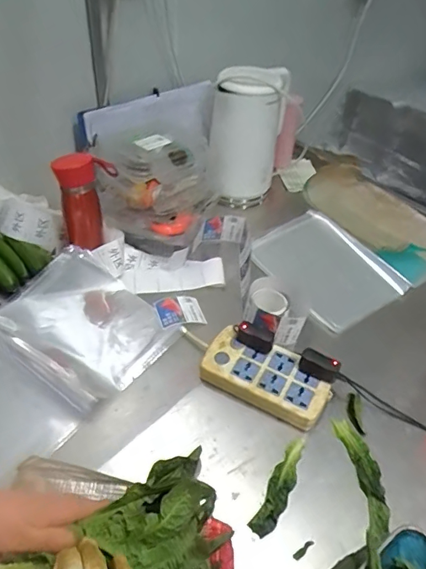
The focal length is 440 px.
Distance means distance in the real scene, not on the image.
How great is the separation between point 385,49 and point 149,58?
67.6cm

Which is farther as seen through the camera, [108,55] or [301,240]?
[301,240]

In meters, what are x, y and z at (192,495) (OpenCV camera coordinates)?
(-0.020, 0.204, 0.428)

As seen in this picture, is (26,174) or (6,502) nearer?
(6,502)

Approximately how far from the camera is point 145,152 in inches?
30.19

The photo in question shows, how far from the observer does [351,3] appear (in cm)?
103.5

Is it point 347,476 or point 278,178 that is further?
point 278,178

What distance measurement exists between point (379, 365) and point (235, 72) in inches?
22.95

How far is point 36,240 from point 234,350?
399 mm

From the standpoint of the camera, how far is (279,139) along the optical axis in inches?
38.98

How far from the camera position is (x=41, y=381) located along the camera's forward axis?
24.53 inches

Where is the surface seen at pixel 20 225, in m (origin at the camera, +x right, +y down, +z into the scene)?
(-0.325, -0.099, 0.747)

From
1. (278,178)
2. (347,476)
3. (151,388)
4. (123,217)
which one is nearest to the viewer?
(347,476)

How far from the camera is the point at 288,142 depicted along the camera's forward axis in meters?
1.021

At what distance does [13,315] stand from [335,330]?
520 millimetres

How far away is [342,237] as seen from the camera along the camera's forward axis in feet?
2.830

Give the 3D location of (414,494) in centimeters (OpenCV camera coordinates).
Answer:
(26.0, 27.2, 57.2)

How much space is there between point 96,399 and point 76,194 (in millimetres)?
320

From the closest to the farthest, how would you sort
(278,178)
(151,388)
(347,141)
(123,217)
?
(151,388) < (123,217) < (278,178) < (347,141)

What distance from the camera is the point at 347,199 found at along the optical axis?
97.5 centimetres

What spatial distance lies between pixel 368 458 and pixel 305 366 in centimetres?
14.2

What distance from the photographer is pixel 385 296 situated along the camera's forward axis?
799 mm

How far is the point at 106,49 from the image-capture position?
757mm
